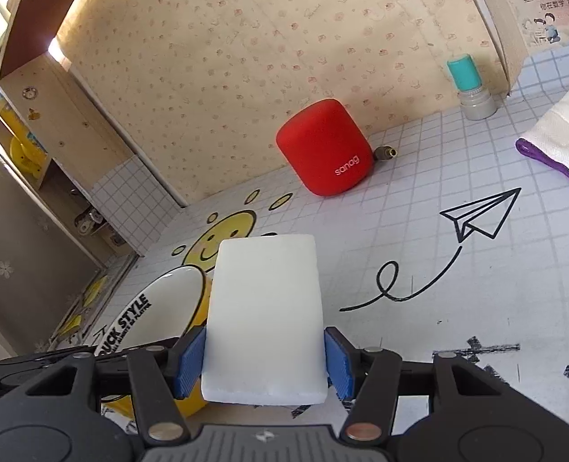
Find a white sponge block. Give the pixel, then the depth in inches. (Use 'can't see it' if it's out of view.)

(x=266, y=316), 5.4 inches

Compare the depth of pixel (x=91, y=390) and pixel (x=127, y=140). Which is farther?

pixel (x=127, y=140)

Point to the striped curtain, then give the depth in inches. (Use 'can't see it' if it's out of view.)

can't see it

Need to know the nearer one: pixel (x=144, y=169) or pixel (x=510, y=133).

pixel (x=510, y=133)

Locate the bowl and estimate the distance from the camera (inches). (Use 'can't see it' if it's out of view.)

(x=158, y=307), 10.0 inches

